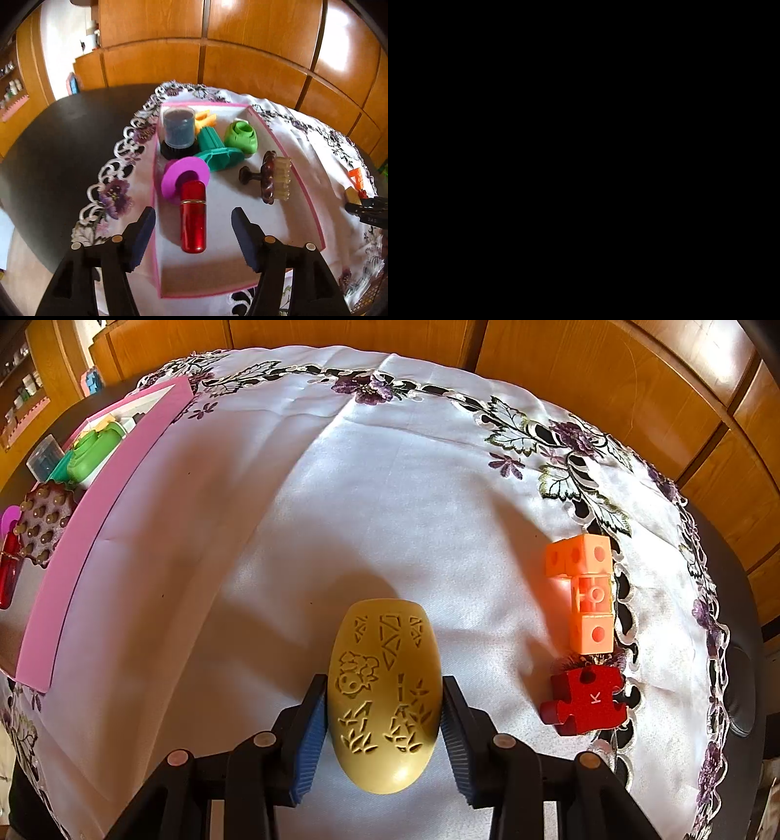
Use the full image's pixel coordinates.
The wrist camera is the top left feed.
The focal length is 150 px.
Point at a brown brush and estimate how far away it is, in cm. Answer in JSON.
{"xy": [271, 177], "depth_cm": 14.7}
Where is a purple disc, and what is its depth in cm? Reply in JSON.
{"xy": [185, 177], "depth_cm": 15.7}
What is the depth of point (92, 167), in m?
0.207
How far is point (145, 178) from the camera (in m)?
0.198
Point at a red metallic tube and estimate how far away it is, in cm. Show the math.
Location: (192, 215)
Opposite edges: (180, 215), (206, 215)
Apparent size = 206 − 180 = 26 px
True size ≈ 2.5 cm
Distance = focal length × true size ÷ apparent size = 150 × 2.5 ÷ 26 = 14.4 cm
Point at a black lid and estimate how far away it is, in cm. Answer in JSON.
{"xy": [177, 152], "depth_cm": 20.6}
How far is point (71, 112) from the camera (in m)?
0.343
